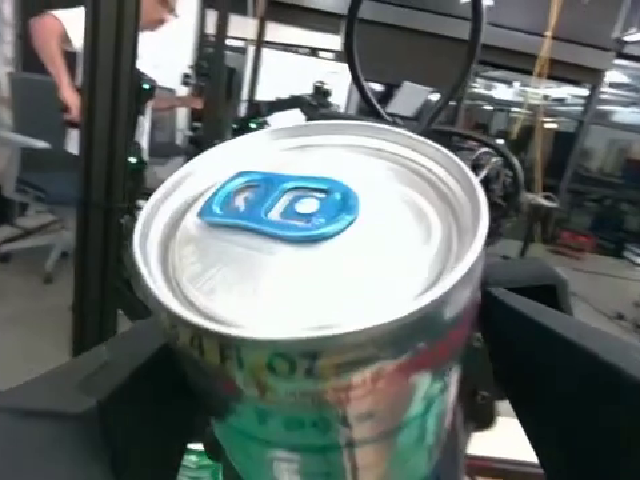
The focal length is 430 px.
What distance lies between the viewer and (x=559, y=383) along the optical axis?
7.9cm

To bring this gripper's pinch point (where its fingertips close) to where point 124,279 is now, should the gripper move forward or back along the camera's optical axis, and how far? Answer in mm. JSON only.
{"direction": "forward", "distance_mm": 325}

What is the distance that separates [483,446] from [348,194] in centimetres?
66.8

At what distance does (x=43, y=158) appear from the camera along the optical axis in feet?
7.603

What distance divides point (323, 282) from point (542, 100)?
5.071 m

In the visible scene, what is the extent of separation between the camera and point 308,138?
0.092m

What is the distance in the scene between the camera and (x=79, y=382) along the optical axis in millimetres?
62

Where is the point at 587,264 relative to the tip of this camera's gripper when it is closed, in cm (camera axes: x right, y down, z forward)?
(284.0, 24.5, 449.1)

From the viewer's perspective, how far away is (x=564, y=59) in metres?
4.260

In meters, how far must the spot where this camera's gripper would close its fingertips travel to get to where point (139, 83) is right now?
0.380

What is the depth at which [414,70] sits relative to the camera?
13.254 ft

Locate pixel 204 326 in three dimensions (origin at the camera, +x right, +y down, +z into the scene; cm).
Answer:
(-1.7, 1.2, 6.2)

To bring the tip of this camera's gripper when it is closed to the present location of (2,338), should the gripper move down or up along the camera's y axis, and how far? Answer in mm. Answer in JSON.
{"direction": "down", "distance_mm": 417}

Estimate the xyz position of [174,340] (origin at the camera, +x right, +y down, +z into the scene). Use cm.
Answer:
(-2.4, 1.6, 7.1)

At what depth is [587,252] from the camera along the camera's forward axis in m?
4.836

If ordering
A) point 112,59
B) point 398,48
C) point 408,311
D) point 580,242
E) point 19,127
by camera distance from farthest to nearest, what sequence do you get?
point 580,242 > point 398,48 > point 19,127 > point 112,59 > point 408,311

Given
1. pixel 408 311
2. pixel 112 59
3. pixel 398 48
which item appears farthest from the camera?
pixel 398 48

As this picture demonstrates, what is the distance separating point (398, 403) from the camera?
7.3 cm

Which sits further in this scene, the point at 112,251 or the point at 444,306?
the point at 112,251

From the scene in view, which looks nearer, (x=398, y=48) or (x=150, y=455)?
(x=150, y=455)

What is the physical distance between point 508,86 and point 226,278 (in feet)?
16.261

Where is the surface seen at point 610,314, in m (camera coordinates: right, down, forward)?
(2.273, 0.580, 3.380)

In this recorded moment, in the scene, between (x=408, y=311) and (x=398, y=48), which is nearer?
(x=408, y=311)

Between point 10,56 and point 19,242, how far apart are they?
1.120 m

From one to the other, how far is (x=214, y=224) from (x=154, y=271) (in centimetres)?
1.3

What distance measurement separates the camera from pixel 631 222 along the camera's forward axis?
182.67 inches

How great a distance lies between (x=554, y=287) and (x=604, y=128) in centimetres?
525.5
